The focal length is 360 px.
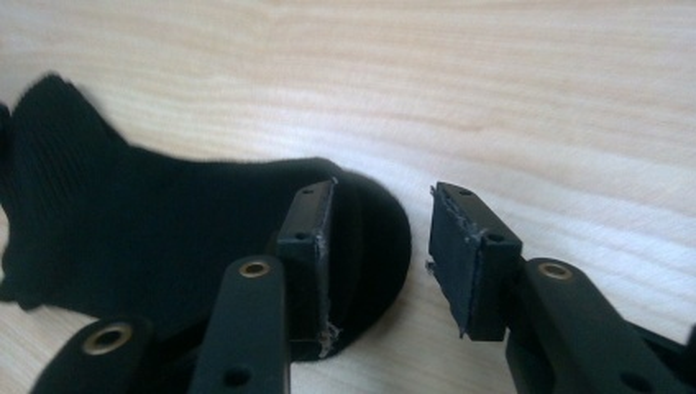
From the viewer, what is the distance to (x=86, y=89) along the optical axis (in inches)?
9.39

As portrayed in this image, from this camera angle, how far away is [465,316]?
0.263ft

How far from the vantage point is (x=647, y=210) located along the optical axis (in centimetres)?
12.8

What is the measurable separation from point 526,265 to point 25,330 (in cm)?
21.6

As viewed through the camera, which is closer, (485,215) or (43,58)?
(485,215)

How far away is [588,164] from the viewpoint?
140mm

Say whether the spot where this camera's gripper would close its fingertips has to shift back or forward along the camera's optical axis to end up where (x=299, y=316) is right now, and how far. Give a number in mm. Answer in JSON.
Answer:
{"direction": "back", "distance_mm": 34}

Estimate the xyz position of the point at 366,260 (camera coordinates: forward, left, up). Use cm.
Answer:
(13.0, -0.7, -2.3)

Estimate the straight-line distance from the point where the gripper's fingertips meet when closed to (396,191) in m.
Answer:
0.04

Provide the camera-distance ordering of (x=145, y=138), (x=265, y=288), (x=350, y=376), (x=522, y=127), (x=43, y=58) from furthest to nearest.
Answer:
1. (x=43, y=58)
2. (x=145, y=138)
3. (x=522, y=127)
4. (x=350, y=376)
5. (x=265, y=288)

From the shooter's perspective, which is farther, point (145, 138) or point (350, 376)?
point (145, 138)

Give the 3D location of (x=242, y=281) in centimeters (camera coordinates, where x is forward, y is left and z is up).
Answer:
(6.7, 2.0, -1.6)

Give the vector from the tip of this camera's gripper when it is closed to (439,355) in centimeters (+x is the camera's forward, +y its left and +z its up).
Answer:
(1.1, -2.3, -4.9)

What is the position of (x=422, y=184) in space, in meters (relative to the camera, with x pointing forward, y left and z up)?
(0.153, -0.032, 0.005)

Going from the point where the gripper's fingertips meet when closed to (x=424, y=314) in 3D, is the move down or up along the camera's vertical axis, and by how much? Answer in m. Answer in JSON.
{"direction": "down", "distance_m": 0.036}

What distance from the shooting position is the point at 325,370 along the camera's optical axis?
130mm

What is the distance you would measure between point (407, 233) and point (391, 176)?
2.9 cm

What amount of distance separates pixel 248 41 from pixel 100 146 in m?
0.11

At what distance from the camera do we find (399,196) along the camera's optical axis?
15.3 cm

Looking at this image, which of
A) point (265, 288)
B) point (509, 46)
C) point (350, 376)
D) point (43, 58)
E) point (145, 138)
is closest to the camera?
point (265, 288)

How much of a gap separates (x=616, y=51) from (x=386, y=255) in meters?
0.14

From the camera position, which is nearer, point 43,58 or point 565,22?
point 565,22

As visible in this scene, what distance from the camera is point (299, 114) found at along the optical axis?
0.19m

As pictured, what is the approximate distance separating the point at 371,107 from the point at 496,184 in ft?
0.23

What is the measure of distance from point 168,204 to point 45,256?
68 millimetres

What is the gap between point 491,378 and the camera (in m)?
0.12

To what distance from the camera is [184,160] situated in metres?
0.19
